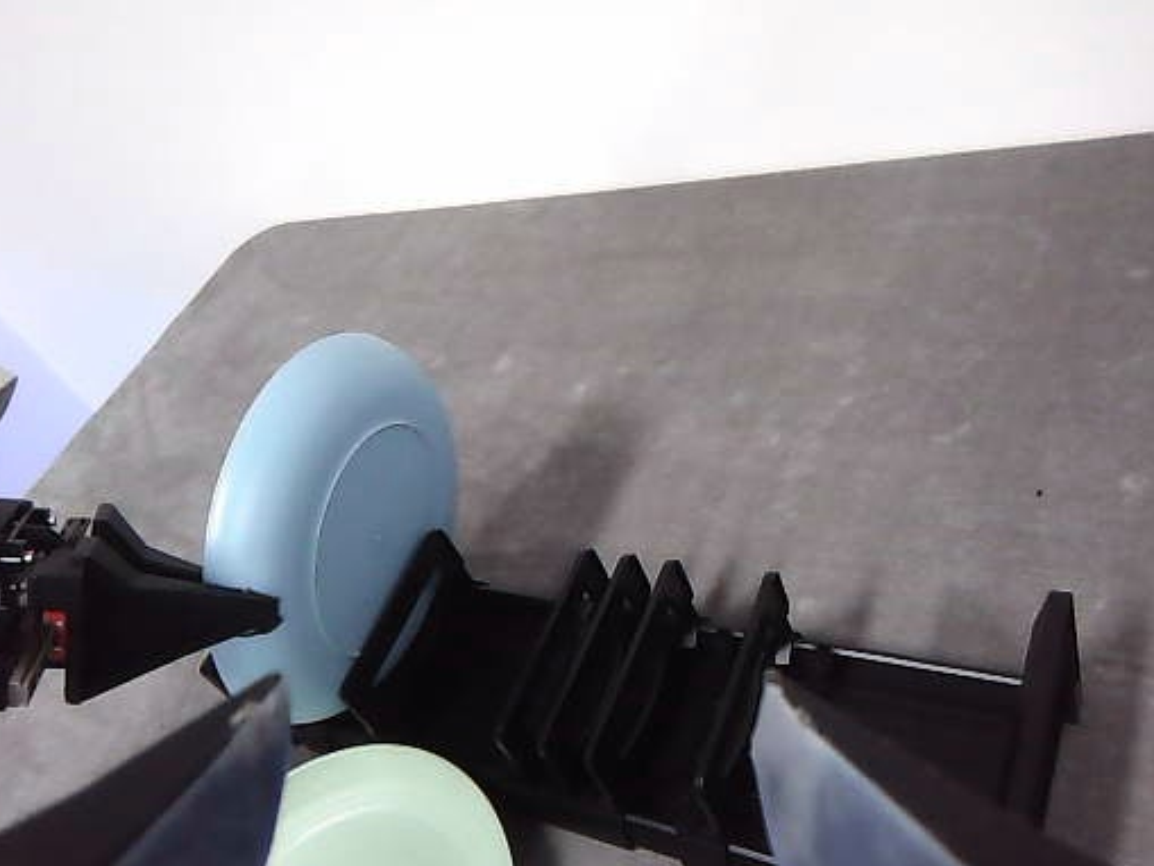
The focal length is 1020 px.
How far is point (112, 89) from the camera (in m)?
1.012
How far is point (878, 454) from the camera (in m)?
0.557
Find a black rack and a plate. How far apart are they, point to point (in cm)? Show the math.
Black rack: pixel (595, 708), depth ≈ 44.3 cm
Plate: pixel (338, 472), depth ≈ 47.6 cm
Gap in the image plane ≈ 15.6 cm
Depth gap = 47.6 - 44.3 = 3.3 cm
Total distance = sqrt(gap in the image plane^2 + depth gap^2) = sqrt(15.6^2 + 3.3^2) = 15.9 cm
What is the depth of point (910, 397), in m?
0.573
